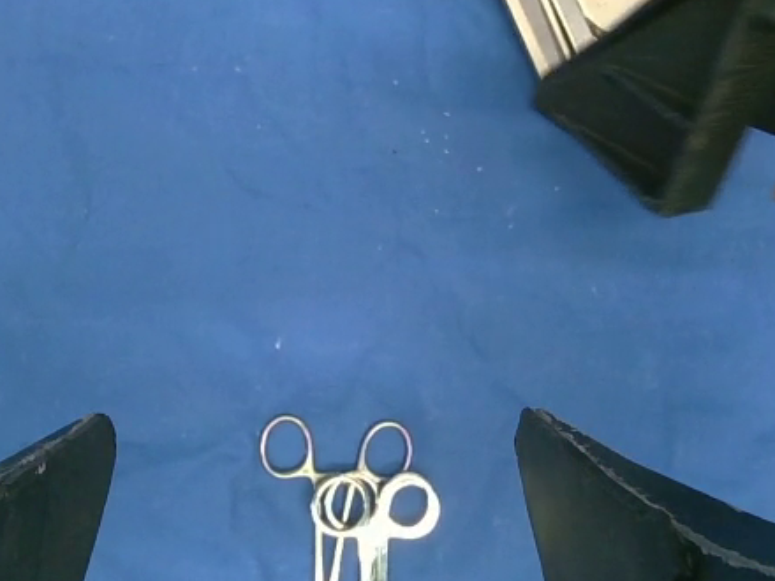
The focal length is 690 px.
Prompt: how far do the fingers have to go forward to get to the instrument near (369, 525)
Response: About 5.5 cm.

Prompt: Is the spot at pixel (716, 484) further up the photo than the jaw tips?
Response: No.

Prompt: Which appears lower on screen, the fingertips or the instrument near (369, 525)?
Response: The instrument near (369, 525).

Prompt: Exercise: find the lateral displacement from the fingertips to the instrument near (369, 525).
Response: Right: 1.5 cm.

